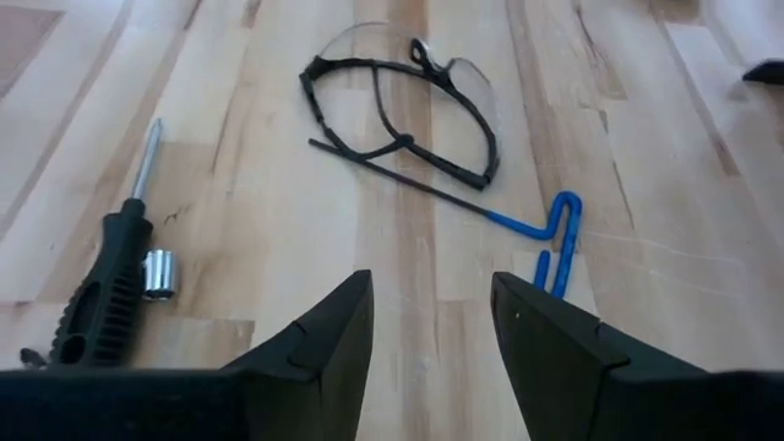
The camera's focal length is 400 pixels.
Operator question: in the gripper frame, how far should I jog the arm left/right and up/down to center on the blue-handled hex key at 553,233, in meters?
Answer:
right by 0.081 meters and down by 0.032 meters
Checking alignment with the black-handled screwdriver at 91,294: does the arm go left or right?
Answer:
left
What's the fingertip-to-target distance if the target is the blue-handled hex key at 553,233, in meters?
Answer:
0.147 meters
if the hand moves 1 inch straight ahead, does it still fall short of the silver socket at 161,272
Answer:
yes
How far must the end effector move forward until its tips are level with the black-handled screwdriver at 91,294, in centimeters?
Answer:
5.2 centimeters
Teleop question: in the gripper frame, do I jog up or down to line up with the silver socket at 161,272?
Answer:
down
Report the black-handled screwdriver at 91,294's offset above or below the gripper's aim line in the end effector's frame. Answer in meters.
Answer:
down by 0.033 meters
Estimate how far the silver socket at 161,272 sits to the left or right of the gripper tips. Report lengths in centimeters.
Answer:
left by 12.2 centimeters
